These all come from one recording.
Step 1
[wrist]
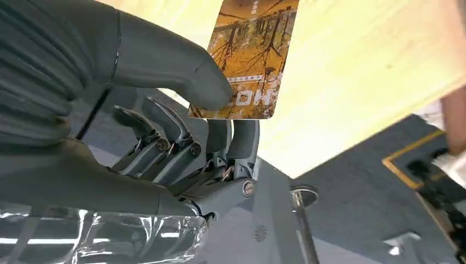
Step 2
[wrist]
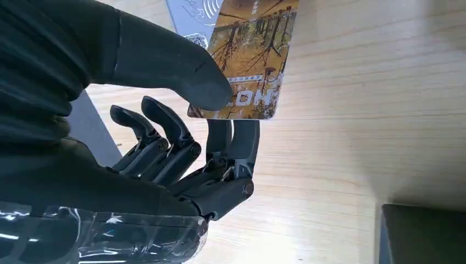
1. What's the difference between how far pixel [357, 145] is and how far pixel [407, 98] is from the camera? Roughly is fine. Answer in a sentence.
The extra depth of pixel [357, 145] over pixel [407, 98] is 4 cm.
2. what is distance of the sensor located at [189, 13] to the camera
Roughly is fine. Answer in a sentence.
The sensor located at [189, 13] appears at a camera distance of 21 cm.
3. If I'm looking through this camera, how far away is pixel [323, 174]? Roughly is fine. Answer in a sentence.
The distance from the camera to pixel [323, 174] is 25 cm.
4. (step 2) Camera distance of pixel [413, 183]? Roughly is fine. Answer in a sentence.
The estimated depth of pixel [413, 183] from the camera is 21 cm.
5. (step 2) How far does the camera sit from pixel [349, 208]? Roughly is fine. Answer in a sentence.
The distance from the camera to pixel [349, 208] comes out to 26 cm.
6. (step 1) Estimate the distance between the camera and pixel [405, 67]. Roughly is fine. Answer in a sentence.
The scene depth at pixel [405, 67] is 35 cm.
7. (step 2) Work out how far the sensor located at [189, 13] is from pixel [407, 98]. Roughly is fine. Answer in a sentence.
From the sensor located at [189, 13] to pixel [407, 98] it is 19 cm.
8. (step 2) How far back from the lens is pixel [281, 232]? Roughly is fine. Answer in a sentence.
Judging by eye, pixel [281, 232] is 33 cm from the camera.
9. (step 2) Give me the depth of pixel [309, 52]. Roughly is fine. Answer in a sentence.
The estimated depth of pixel [309, 52] from the camera is 19 cm.
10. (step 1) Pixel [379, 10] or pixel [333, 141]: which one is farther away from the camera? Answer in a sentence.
Ranking pixel [379, 10] and pixel [333, 141] by depth, the farther comes out as pixel [333, 141].
